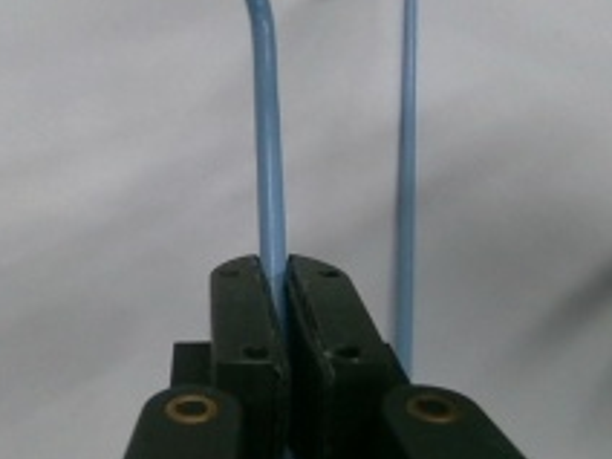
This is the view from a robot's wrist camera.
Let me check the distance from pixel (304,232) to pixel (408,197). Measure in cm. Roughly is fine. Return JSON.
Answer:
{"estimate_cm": 4}
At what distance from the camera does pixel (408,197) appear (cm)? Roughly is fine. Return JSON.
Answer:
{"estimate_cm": 21}
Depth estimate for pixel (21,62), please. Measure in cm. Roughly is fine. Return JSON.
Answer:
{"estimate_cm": 17}
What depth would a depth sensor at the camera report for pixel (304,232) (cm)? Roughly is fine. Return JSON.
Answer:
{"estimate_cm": 18}
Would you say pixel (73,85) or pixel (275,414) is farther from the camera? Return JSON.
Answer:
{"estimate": "pixel (73,85)"}
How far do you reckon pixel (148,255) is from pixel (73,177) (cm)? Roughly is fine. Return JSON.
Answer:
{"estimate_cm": 3}
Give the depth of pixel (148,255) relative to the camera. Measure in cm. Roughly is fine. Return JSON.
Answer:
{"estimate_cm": 16}
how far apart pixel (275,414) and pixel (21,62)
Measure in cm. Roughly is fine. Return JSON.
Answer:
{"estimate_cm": 14}
